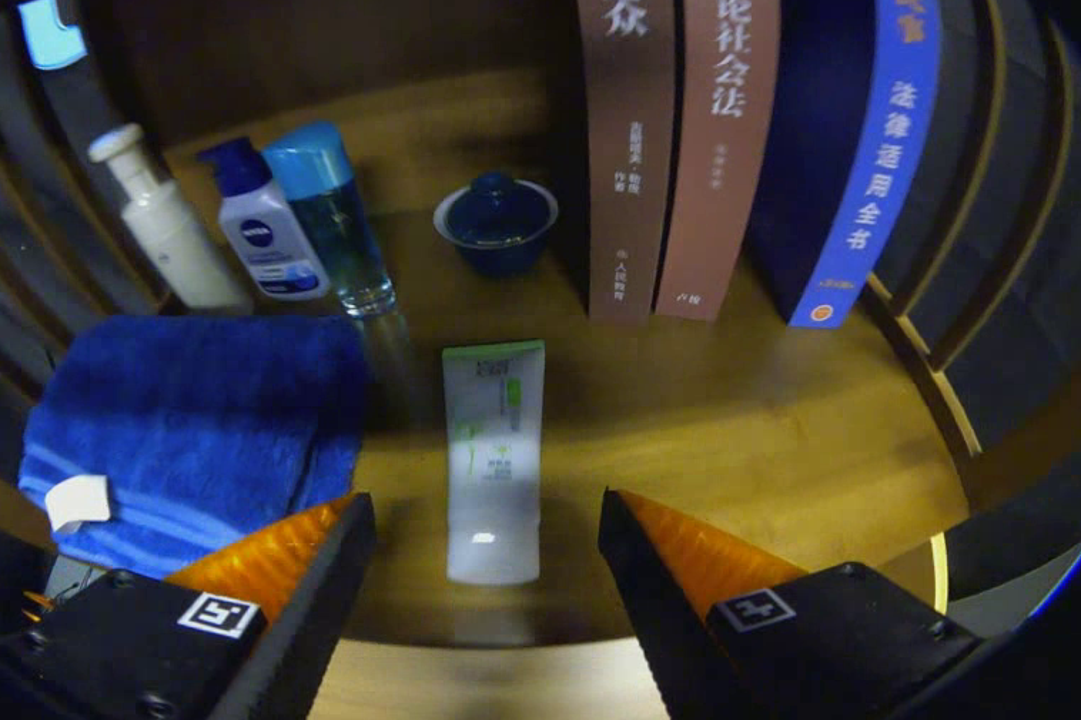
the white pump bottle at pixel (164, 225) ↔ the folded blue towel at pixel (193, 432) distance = 0.15 m.
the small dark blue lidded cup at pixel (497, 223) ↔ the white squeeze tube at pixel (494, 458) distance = 0.15 m.
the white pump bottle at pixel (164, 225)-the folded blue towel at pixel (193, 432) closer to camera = The folded blue towel.
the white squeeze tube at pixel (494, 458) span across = 0.04 m.
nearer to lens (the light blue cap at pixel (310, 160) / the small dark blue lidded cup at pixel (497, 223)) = The light blue cap.
